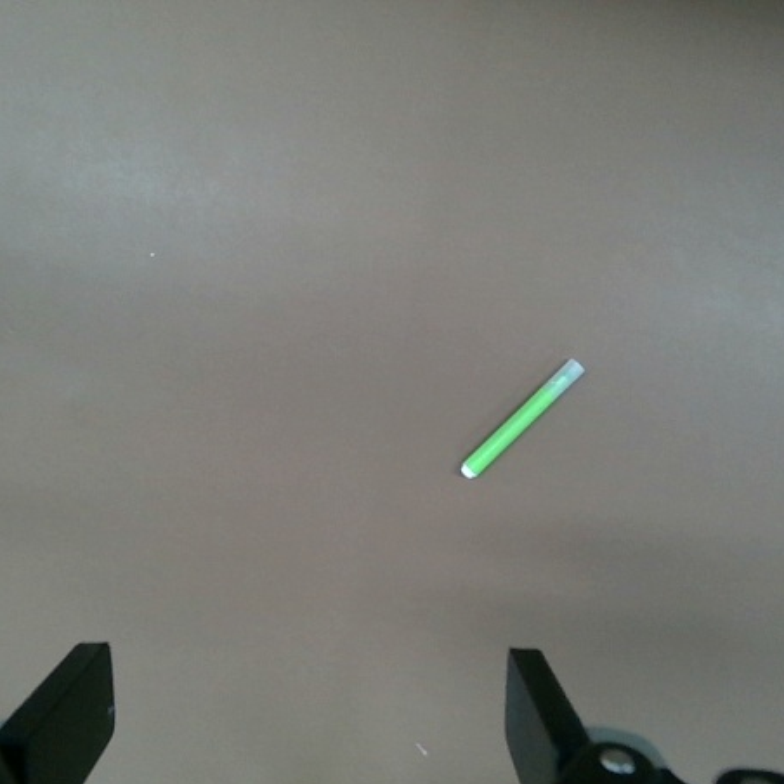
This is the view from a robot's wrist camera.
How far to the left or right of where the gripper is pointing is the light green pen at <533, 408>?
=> Close to 158 mm to the right.
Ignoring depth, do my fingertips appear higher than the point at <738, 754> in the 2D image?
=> Yes.
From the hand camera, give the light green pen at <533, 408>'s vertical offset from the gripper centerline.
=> 22 mm up in the wrist view.
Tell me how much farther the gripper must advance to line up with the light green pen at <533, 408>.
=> Roughly 403 mm ahead of the tips.
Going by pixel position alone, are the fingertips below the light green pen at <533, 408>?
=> Yes.
